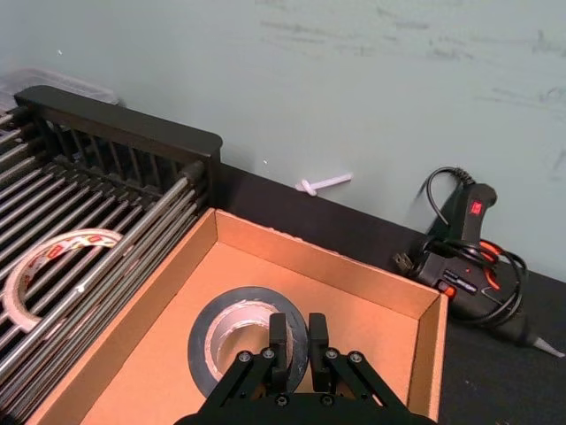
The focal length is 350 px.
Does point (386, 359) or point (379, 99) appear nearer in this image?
point (386, 359)

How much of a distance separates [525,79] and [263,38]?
21.1 cm

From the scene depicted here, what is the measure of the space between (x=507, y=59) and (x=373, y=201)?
169 millimetres

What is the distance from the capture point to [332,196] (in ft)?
1.263

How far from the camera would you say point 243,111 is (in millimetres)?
367

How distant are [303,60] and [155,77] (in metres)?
0.184

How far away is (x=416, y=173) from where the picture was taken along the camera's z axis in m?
0.329

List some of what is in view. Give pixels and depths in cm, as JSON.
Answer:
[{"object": "black glue gun", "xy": [469, 249], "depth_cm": 27.4}, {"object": "roll", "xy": [245, 337], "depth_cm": 26.3}]

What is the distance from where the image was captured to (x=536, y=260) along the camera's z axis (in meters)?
0.332

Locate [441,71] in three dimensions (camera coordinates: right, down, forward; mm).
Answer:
(121, -113, 267)

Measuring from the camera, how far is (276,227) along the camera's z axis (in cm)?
35.1

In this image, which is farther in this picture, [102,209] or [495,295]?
[102,209]

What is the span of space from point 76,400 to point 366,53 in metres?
0.318

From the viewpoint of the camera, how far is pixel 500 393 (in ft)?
0.810

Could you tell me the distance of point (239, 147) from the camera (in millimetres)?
401

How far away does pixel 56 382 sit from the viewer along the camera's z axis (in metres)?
0.198

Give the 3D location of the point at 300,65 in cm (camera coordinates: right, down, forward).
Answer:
(1.4, -13.6, 31.1)

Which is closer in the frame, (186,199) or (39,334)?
(39,334)
